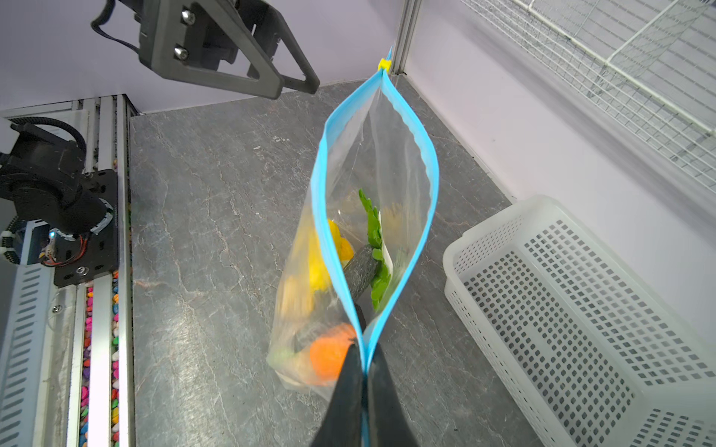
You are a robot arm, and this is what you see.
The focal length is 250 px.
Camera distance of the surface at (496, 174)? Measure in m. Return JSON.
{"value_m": 0.609}
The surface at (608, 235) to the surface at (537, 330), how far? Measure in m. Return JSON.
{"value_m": 0.211}
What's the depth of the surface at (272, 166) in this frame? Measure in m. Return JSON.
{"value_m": 0.525}
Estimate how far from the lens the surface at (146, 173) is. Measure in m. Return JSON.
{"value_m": 0.476}
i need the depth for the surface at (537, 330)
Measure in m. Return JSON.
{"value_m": 0.420}
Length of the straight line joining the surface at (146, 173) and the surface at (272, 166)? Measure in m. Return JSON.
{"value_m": 0.229}
